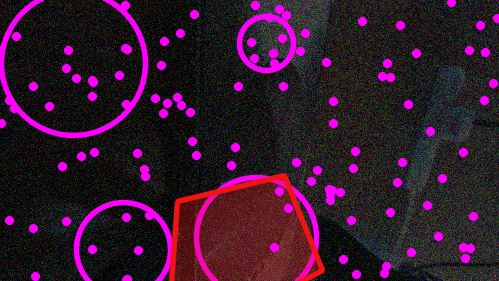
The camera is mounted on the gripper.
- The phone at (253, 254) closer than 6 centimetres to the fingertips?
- Yes.
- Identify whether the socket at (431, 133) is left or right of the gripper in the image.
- Right.
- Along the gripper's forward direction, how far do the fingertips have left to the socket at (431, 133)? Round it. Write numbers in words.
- Twenty-nine centimetres.
